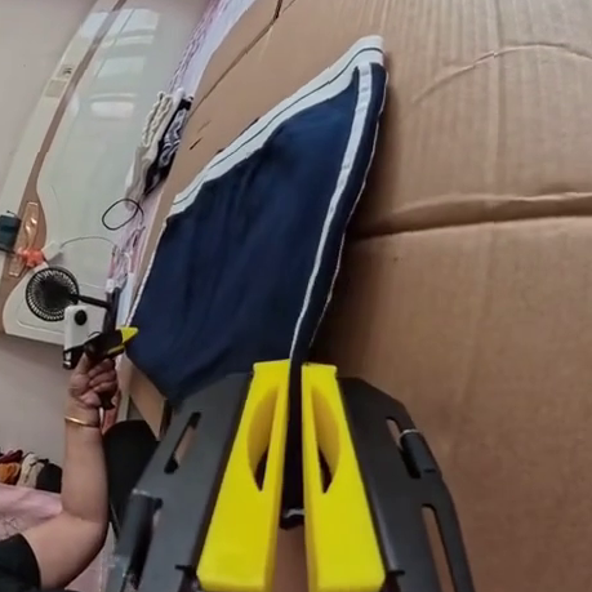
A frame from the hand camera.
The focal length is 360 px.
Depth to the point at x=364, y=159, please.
13.4 inches or so.

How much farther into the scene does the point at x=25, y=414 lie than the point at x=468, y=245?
The point at x=25, y=414 sits 75.0 inches further back.

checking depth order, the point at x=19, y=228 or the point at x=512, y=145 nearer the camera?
The point at x=512, y=145 is closer to the camera.

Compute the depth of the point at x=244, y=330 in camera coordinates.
The depth is 18.4 inches.

